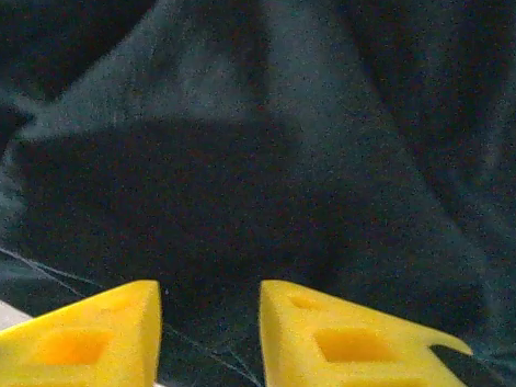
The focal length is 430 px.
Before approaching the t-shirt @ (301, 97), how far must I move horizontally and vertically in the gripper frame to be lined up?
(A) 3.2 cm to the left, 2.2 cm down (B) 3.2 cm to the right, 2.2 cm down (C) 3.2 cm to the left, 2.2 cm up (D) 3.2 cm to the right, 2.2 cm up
D

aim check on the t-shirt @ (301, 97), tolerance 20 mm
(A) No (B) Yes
A

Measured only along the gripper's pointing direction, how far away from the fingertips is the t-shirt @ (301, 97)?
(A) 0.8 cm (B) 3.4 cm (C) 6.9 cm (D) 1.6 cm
C

